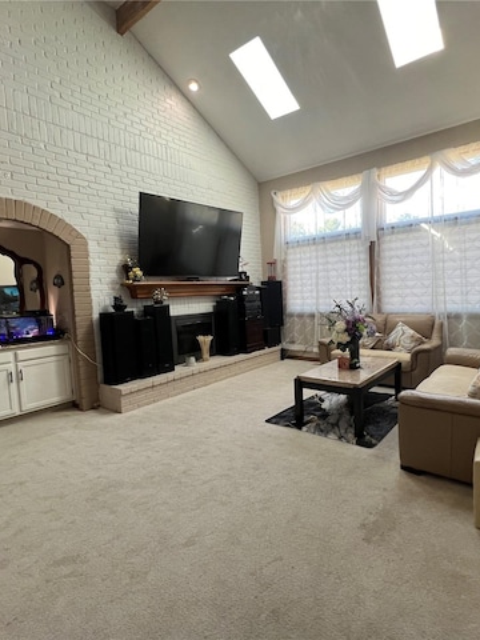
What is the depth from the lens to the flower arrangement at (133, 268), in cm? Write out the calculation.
Opposite edges: (131, 257), (131, 282)
Actual size across the line of sight: about 31.3 cm
Size in the image = 282 - 257 = 25 px
Focal length: about 360 px
Depth = focal length * actual size / size in the image = 360 * 31.3 / 25 = 450.7 cm
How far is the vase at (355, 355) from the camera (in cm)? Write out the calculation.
Opposite edges: (354, 336), (354, 369)
Actual size across the line of sight: about 32.4 cm
Size in the image = 369 - 336 = 33 px
Depth = focal length * actual size / size in the image = 360 * 32.4 / 33 = 353.5 cm
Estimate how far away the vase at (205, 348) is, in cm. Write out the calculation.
Opposite edges: (204, 335), (205, 362)
Actual size across the line of sight: about 39.0 cm
Size in the image = sqrt((205 - 204)^2 + (362 - 335)^2) = 27 px
Depth = focal length * actual size / size in the image = 360 * 39.0 / 27 = 520.0 cm
